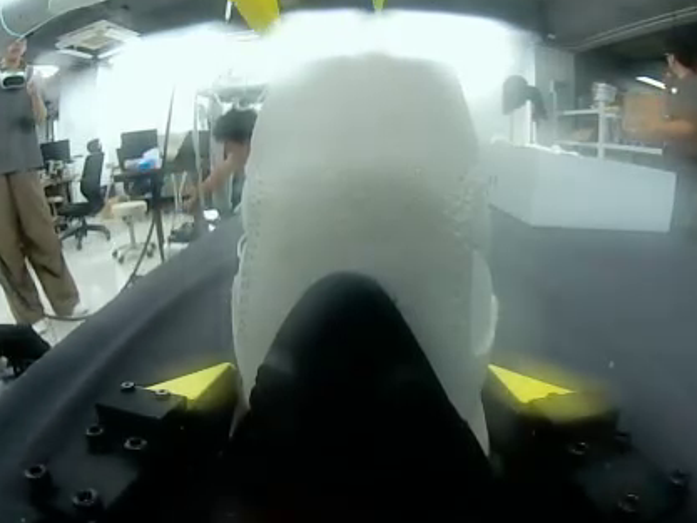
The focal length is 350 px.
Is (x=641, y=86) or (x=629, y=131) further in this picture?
(x=641, y=86)

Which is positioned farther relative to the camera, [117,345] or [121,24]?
[121,24]

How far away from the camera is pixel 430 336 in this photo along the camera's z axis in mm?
82

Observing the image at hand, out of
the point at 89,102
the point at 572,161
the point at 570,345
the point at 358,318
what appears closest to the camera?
the point at 358,318

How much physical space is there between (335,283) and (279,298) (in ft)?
0.046

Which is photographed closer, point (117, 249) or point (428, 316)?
point (428, 316)

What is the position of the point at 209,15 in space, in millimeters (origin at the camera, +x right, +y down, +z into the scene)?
(-1804, -3072, 3424)

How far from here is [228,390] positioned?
10.1 cm

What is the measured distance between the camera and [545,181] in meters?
0.389

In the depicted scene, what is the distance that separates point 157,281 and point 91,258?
328.1cm

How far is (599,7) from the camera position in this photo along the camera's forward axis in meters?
2.659

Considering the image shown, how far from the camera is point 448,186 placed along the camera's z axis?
0.259ft

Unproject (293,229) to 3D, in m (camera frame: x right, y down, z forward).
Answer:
(-0.013, -0.007, 0.079)

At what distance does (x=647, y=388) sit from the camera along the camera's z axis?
0.367ft

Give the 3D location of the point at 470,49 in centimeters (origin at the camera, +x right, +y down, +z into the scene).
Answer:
(164.0, -288.5, 397.4)

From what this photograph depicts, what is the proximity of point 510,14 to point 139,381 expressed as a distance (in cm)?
559.0

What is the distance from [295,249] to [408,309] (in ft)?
0.096

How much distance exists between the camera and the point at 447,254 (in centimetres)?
8.0

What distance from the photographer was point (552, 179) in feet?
1.272

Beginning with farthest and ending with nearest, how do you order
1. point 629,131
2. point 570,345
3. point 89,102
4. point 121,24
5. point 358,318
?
1. point 89,102
2. point 121,24
3. point 629,131
4. point 570,345
5. point 358,318

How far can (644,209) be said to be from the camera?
39.1 cm

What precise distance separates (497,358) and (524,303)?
7.1 centimetres

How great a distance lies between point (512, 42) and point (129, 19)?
5.277 m
